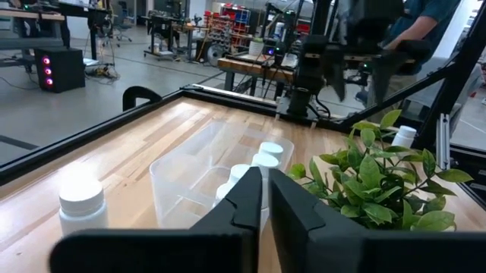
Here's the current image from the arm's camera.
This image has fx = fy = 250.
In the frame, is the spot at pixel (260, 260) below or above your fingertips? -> In the frame, the spot at pixel (260, 260) is below the fingertips.
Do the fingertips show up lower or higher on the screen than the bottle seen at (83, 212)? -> The fingertips are higher in the picture.
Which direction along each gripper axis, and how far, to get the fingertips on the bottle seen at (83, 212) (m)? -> The gripper should go 0.160 meters to the left, 0.087 meters down and 0.092 meters forward.
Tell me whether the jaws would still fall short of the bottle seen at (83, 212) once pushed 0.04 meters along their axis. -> yes
